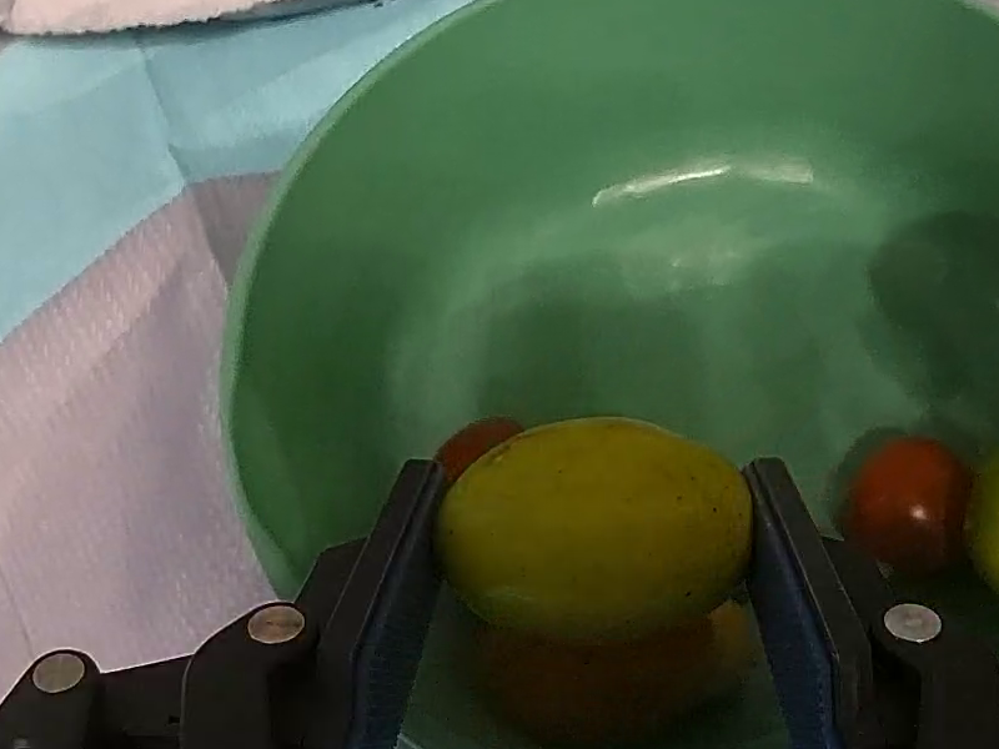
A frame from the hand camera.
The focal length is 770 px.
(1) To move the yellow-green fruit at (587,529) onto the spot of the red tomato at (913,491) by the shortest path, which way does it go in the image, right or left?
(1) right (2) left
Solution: 1
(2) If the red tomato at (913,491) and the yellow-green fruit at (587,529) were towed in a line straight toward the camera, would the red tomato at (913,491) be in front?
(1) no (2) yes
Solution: 1
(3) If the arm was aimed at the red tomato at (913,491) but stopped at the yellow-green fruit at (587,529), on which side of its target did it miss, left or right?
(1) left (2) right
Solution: 1
